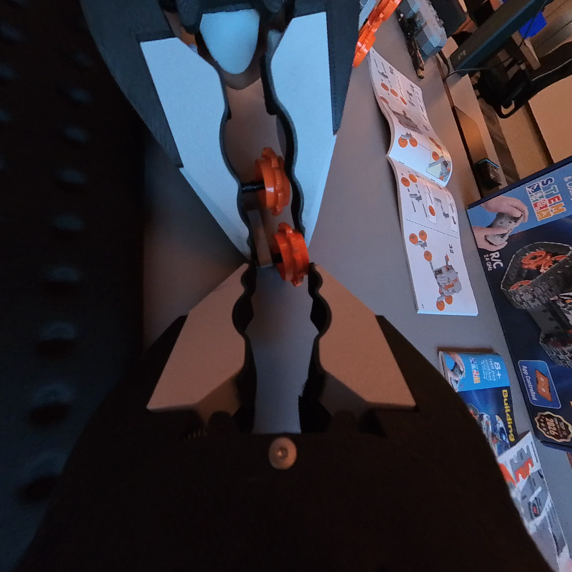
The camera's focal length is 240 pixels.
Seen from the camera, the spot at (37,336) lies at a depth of 0.083 metres.
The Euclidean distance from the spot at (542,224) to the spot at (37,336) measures 0.456 metres.
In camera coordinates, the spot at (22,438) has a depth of 0.076 metres.
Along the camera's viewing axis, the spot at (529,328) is 0.297 metres out.
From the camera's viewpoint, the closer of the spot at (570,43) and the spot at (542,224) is the spot at (542,224).
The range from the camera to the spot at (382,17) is 0.260 metres.
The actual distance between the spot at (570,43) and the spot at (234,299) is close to 3.617 metres.
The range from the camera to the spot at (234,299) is 0.102 metres.
